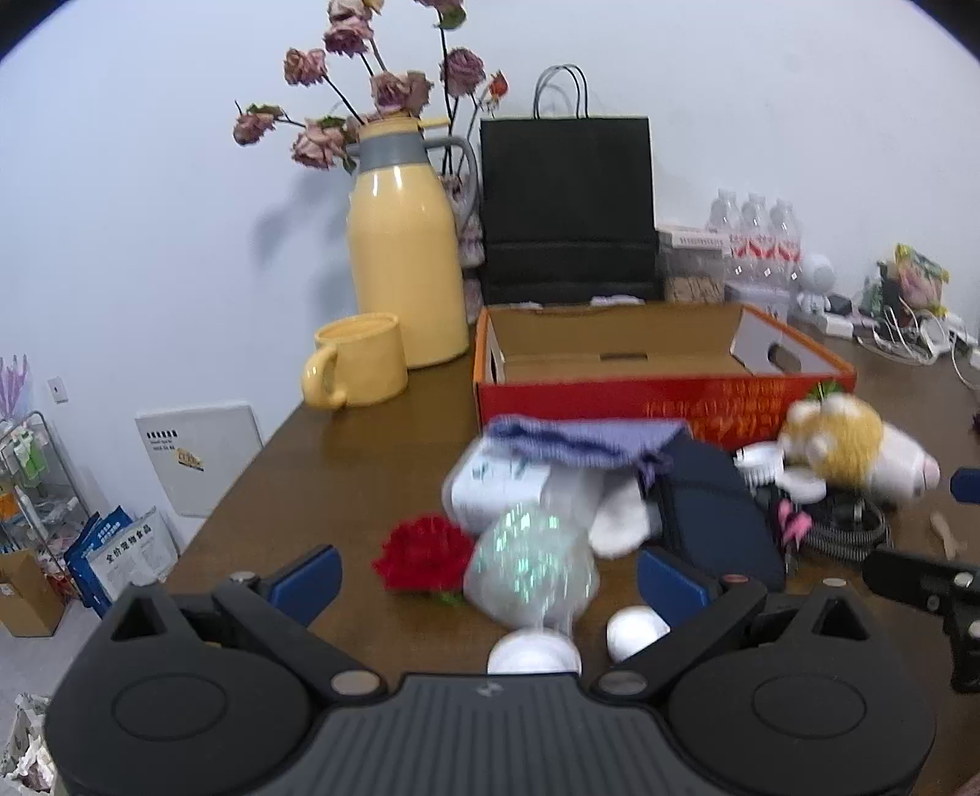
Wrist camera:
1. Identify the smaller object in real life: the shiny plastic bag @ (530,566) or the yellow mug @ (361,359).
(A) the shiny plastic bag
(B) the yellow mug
(A)
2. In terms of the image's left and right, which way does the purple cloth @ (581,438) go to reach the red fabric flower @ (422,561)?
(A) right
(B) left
(B)
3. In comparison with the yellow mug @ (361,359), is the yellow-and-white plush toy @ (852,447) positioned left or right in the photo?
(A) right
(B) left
(A)
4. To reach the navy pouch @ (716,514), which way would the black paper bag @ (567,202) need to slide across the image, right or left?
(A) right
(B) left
(A)
